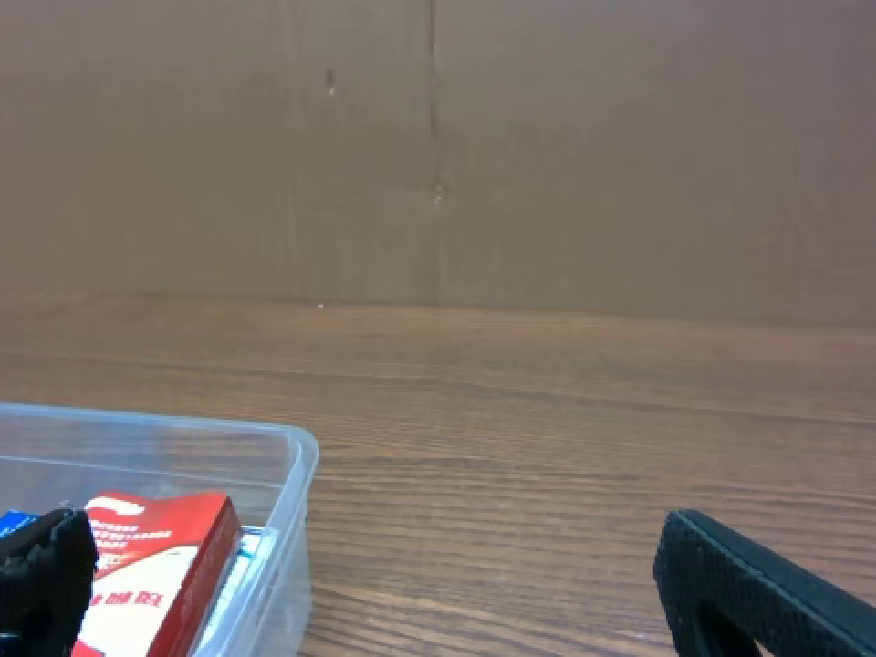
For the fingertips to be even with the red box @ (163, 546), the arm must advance 11.6 cm.
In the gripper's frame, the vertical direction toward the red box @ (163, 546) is down.
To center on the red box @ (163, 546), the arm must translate left.
